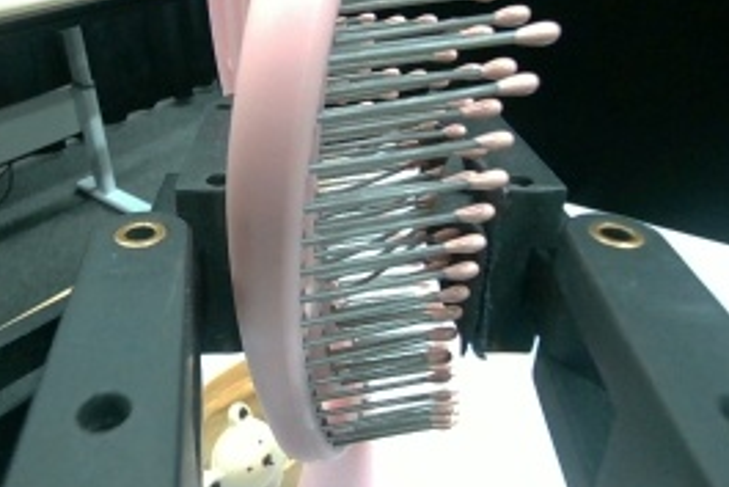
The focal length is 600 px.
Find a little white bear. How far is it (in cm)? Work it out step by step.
Position in the image: (251, 460)
Endpoints: (214, 445), (285, 468)
Span in pixels = sqrt((285 - 214)^2 + (468 - 445)^2) = 75 px
Physical span: about 2.9 cm
Depth = focal length * physical span / span in pixels = 600 * 2.9 / 75 = 23.2 cm
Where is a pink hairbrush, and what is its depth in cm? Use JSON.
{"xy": [375, 334], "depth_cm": 9.0}
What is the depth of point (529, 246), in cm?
8.6
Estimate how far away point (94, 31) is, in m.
2.280
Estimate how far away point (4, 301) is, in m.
1.523
